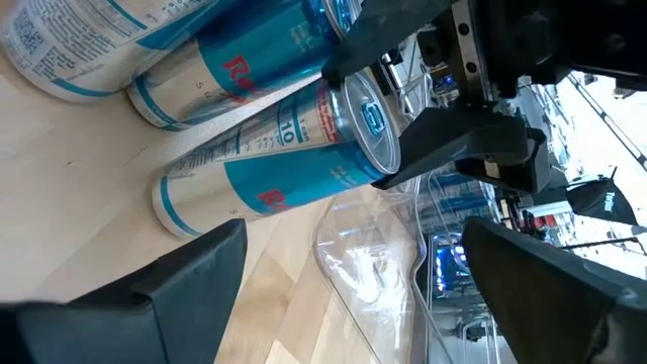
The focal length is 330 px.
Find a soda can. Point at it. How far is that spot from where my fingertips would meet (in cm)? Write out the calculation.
Where the fingertips would meet: pixel (354, 238), depth ~ 10.9 cm
Soda can: pixel (315, 147), depth ~ 13.6 cm
Ahead = object depth - fingertip depth = 13.6 - 10.9 = 2.7 cm
Right of the fingertips ~ -1.3 cm
Down from the fingertips ~ -3.3 cm
Total distance = sqrt(ahead**2 + right**2 + down**2) = sqrt(2.7**2 + (-1.3)**2 + (-3.3)**2) = 4.5 cm
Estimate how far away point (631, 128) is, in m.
3.103
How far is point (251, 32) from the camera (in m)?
0.156
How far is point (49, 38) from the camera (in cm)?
14.0
